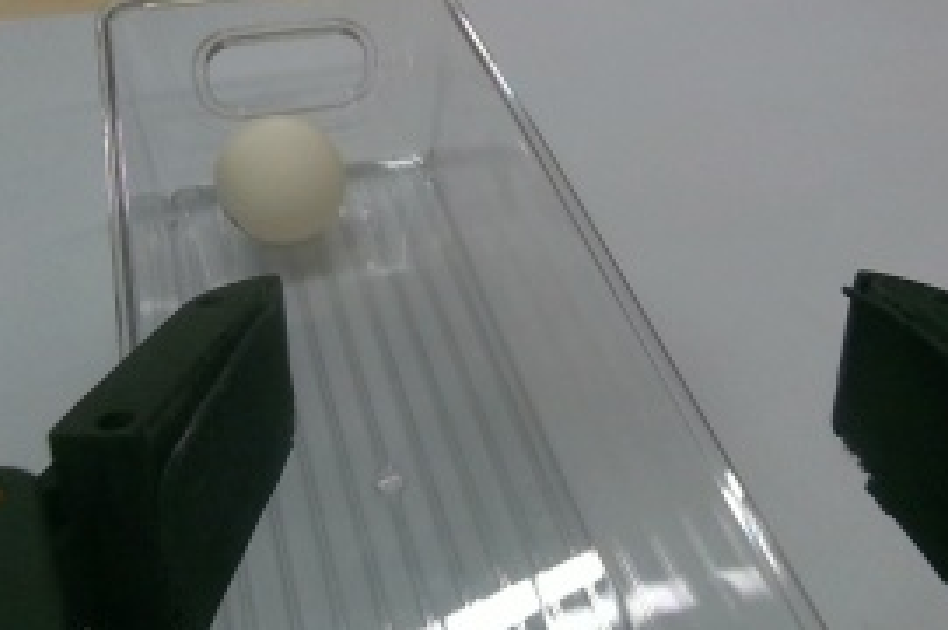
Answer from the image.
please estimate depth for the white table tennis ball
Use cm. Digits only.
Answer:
23.3
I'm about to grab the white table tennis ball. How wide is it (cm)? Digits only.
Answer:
4.1
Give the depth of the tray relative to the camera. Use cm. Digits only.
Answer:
19.8
